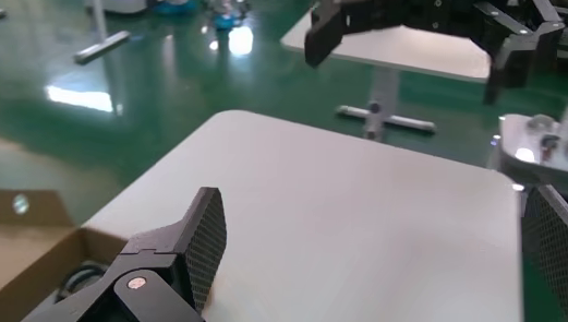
Query: Depth estimate for the point at (225, 62), please. I need it in feet. Just the number.
Result: 10.7
Query: How far away from the viewer does the point at (366, 288) sit? I need it in feet. Just the number.
Result: 2.0
Query: does the point at (62, 163) sit further than 10ft away from the lens
True or false?
Result: False
Query: How far is the point at (193, 51) from where the picture was taken? I need it in feet. Just the number.
Result: 11.3
Query: distance from camera to the point at (192, 105)? I need it in feet. Just the number.
Result: 9.0
